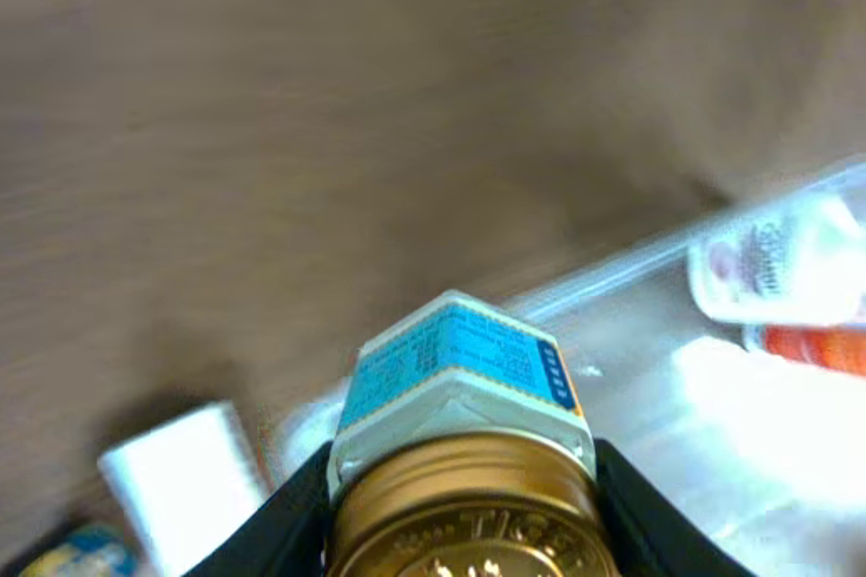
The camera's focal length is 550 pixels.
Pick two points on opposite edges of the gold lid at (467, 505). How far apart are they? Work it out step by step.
Actual size ~ 3.4 cm
Endpoints: (340, 505), (592, 505)
Apparent size = 592 - 340 = 252 px
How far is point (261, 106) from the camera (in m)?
0.308
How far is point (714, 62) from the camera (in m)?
0.347
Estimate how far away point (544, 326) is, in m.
0.332
